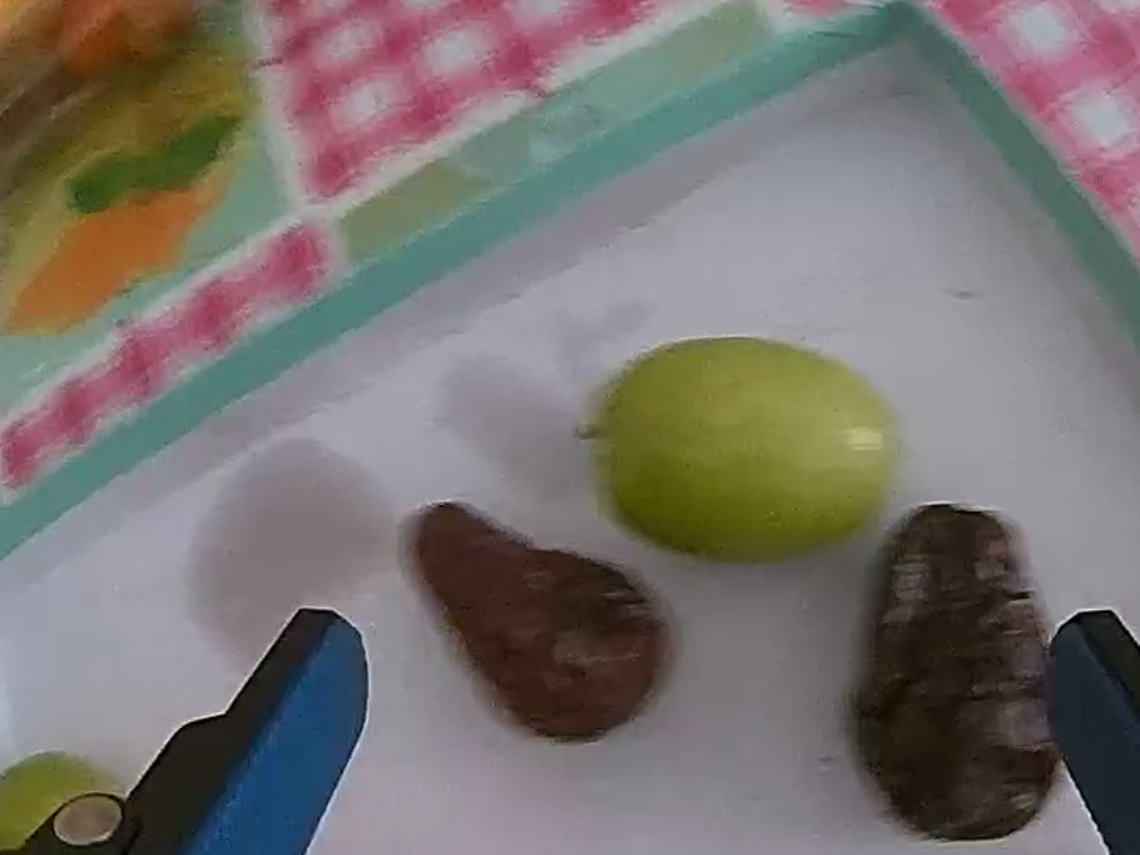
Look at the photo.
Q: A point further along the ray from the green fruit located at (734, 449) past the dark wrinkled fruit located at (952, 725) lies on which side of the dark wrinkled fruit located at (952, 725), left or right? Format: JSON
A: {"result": "right"}
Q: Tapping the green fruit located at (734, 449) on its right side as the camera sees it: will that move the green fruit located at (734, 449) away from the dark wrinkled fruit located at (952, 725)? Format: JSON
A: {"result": "yes"}
